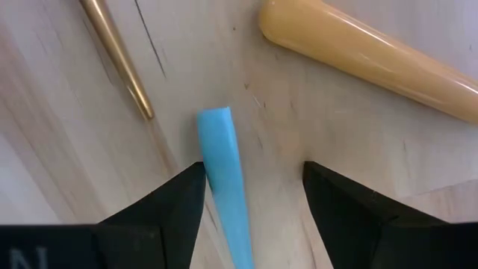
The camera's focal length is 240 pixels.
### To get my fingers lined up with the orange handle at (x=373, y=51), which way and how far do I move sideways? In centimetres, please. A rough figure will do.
4 cm right

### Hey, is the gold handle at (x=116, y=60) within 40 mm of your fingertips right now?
No

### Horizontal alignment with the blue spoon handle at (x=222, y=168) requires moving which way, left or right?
Left

